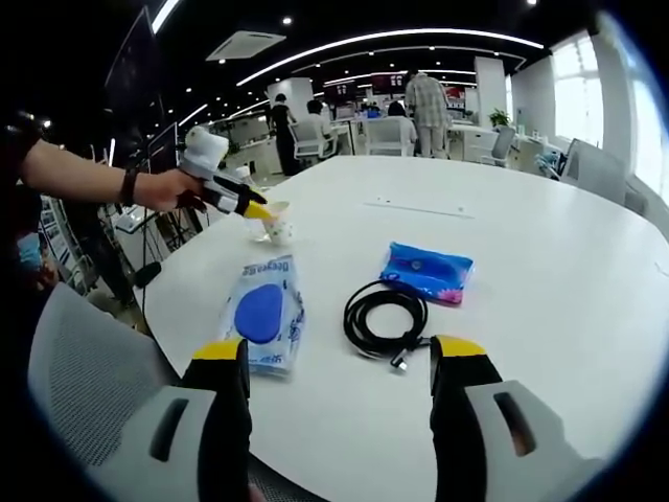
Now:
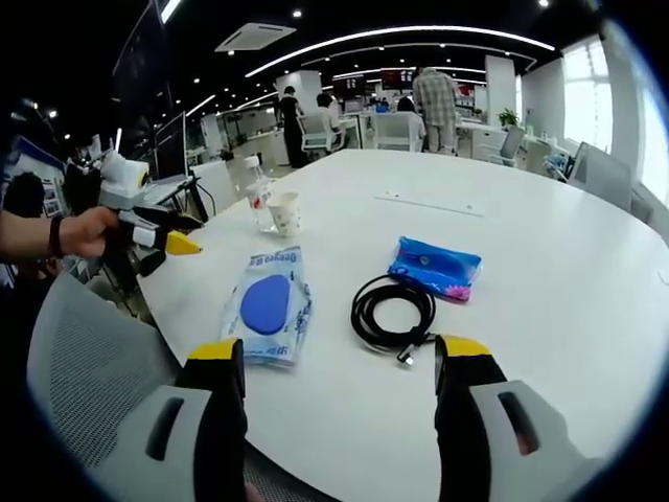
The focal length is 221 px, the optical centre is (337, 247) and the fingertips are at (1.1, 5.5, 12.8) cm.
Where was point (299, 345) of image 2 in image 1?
[293, 353]
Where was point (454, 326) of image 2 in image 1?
[447, 329]
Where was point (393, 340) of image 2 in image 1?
[386, 345]
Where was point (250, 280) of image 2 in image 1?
[244, 290]
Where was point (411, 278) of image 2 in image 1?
[402, 283]
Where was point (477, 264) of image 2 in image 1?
[468, 266]
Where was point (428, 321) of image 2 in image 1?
[420, 326]
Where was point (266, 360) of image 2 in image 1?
[260, 368]
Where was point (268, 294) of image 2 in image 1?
[261, 303]
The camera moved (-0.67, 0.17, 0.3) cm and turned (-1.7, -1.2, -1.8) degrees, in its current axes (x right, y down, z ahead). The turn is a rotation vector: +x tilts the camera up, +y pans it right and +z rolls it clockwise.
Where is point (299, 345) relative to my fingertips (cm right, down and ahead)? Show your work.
In image 1: (293, 353)
Lens distortion: small
Without the rotation = (293, 353) rotated by (1.7, 1.2, 1.8) degrees = (295, 343)
Disparity in x = 295 - 299 = -4 px, too small to triangulate
Estimated depth ≈ 24.6 cm
Right of the camera ≈ -4.6 cm
Down from the camera ≈ 11.8 cm
From the fingertips = (right, down, depth) - fingertips = (-4.6, 11.8, 24.6) - (1.1, 5.5, 12.8) = (-5.7, 6.3, 11.8) cm
If I closed now, would that point be between the fingertips? no
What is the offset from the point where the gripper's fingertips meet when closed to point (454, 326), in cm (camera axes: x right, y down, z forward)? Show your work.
In image 1: (447, 329)
Lens distortion: too large to triangulate
Estimated depth ≈ 23.2 cm
Right of the camera ≈ 14.3 cm
Down from the camera ≈ 9.7 cm
From the fingertips = (right, down, depth) - fingertips = (14.3, 9.7, 23.2) - (1.1, 5.5, 12.8) = (13.2, 4.2, 10.4) cm
If I closed now, would that point be between the fingertips? no
